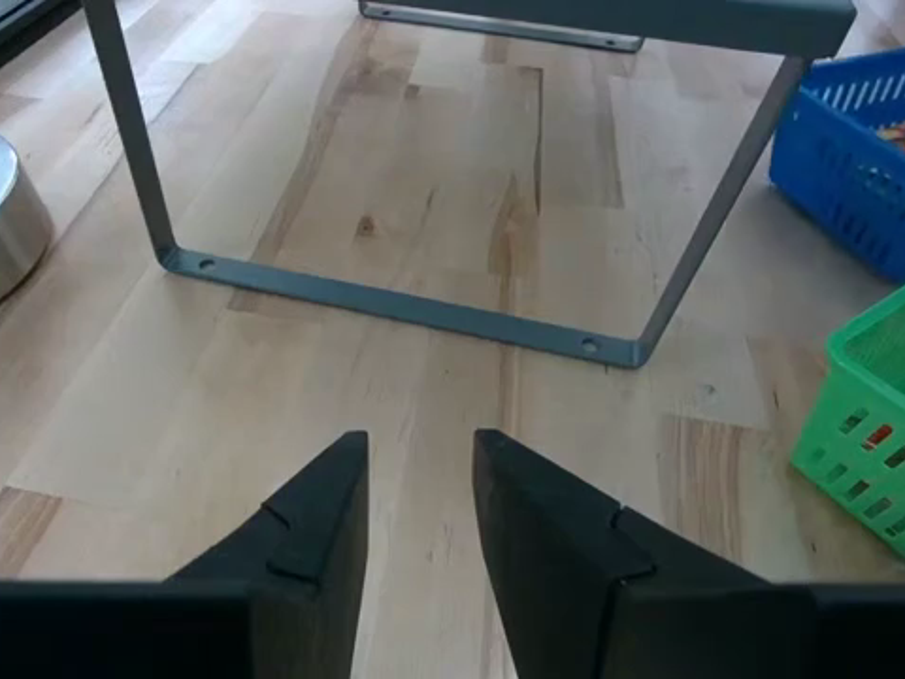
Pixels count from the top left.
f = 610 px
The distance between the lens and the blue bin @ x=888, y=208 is 27.1 cm.
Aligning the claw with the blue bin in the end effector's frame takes 22.2 cm right and 2.1 cm up.
